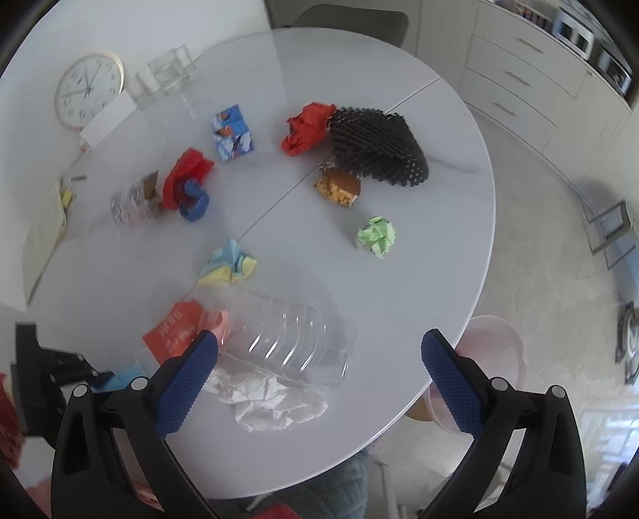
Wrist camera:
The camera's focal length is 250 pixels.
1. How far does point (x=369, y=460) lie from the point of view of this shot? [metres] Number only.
0.739
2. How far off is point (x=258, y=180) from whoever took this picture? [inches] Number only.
11.5
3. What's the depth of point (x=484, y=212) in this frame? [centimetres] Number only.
24.7
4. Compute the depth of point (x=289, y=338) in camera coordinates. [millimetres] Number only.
223
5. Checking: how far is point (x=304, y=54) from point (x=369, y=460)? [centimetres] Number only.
135.2
